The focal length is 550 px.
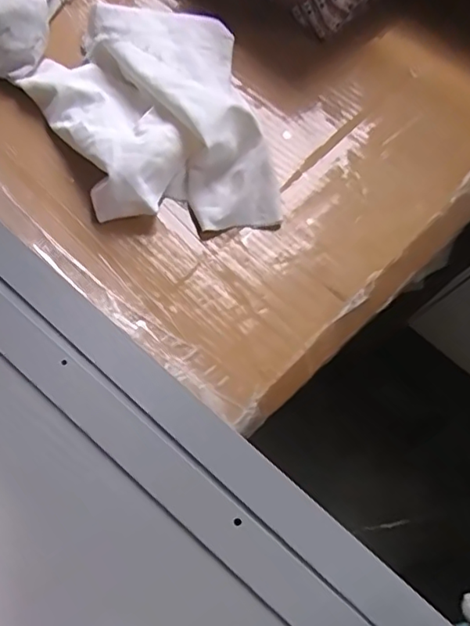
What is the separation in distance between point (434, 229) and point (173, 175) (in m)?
0.262

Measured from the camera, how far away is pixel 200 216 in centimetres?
55.9

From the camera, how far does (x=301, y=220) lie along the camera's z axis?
1.933ft

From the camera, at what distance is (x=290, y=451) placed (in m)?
1.389

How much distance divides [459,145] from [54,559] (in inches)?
22.23

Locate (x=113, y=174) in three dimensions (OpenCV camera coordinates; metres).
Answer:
(-0.121, -0.128, 0.514)

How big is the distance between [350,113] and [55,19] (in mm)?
349

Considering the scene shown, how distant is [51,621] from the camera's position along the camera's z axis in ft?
1.341

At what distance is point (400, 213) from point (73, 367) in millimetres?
355

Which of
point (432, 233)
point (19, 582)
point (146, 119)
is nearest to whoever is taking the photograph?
point (19, 582)

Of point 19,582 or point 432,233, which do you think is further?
point 432,233

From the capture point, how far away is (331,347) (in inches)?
22.08

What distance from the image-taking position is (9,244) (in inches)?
19.97

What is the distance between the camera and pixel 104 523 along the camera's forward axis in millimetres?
447

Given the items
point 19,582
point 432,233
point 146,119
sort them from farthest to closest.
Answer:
point 432,233
point 146,119
point 19,582

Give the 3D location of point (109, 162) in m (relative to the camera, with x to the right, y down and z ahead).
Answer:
(-0.125, -0.139, 0.513)

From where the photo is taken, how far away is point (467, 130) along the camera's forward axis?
25.75 inches

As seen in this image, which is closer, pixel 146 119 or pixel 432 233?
pixel 146 119

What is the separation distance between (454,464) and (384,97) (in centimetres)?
90.2

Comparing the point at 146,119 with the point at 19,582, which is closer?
the point at 19,582

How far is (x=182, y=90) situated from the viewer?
56.7 centimetres

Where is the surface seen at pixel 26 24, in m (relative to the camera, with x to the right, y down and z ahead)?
(-0.227, -0.301, 0.569)

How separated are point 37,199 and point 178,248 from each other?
15.3 cm
